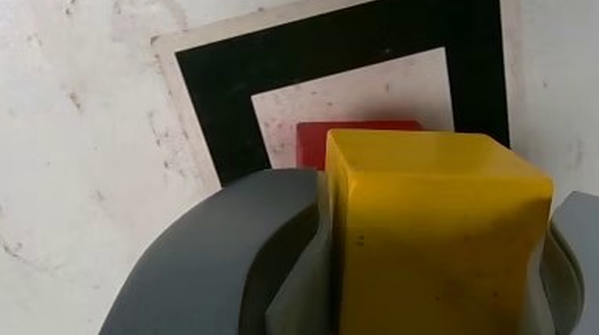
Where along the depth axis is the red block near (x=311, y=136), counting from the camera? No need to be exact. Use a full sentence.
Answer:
In camera coordinates, the red block near (x=311, y=136) has a depth of 19 centimetres.
